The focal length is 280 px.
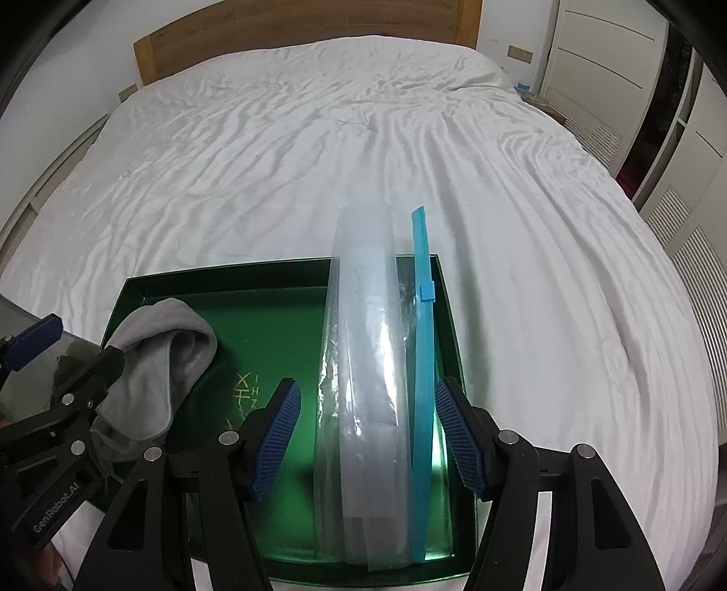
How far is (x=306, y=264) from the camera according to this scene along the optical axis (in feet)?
0.688

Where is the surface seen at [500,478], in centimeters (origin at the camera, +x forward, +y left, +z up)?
(6.1, -3.7, -4.7)

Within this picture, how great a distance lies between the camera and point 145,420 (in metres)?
0.126

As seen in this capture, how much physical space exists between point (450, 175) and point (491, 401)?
9.94 inches

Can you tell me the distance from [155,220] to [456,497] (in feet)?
1.383

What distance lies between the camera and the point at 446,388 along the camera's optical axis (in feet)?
0.342

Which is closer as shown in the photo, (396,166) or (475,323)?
(475,323)

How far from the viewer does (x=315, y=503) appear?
13.9 cm

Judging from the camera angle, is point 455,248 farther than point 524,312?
Yes

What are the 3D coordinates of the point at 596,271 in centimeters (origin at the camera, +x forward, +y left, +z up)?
(23.5, -25.7, 4.2)

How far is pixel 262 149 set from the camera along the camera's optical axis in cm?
34.3

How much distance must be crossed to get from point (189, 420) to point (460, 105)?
0.719m

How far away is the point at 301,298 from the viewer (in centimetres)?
22.3

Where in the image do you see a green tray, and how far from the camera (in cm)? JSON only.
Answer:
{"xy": [255, 291], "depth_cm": 22.5}

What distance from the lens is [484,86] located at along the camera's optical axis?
0.603 meters

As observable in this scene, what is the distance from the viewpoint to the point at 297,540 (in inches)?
5.23

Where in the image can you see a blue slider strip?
[424,363]

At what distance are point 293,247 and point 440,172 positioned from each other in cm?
19.8

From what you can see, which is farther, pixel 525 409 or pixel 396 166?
pixel 396 166
